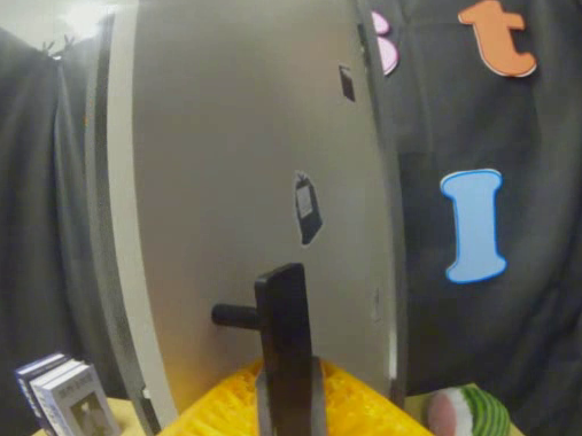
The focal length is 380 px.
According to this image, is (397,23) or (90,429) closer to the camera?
(90,429)

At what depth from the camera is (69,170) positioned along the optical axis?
1.050 metres

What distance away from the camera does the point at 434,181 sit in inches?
34.17

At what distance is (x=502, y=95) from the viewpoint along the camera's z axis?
2.627 ft

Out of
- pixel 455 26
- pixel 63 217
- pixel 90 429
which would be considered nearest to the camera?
pixel 90 429

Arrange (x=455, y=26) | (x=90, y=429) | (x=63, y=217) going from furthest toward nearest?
(x=63, y=217), (x=455, y=26), (x=90, y=429)

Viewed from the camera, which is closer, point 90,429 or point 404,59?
point 90,429

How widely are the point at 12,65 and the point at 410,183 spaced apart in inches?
51.03

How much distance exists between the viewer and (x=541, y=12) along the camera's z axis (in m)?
0.729

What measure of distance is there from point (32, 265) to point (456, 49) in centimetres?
138.0

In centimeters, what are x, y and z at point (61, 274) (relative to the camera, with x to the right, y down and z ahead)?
(-71.9, 20.6, 101.2)

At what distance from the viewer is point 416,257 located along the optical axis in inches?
35.24

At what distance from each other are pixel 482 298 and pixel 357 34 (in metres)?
0.778

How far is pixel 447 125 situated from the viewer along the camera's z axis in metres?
0.849

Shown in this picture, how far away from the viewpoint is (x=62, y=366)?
639 millimetres

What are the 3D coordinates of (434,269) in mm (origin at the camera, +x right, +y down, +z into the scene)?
(357, 148, 885)

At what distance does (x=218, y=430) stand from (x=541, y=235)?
0.960 meters

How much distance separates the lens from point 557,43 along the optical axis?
72.5 cm

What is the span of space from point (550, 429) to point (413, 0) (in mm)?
1633

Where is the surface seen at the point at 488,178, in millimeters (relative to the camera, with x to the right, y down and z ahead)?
(484, -110, 830)

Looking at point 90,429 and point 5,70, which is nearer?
point 90,429

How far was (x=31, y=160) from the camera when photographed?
0.977 m

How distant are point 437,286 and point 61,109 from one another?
1.346 meters
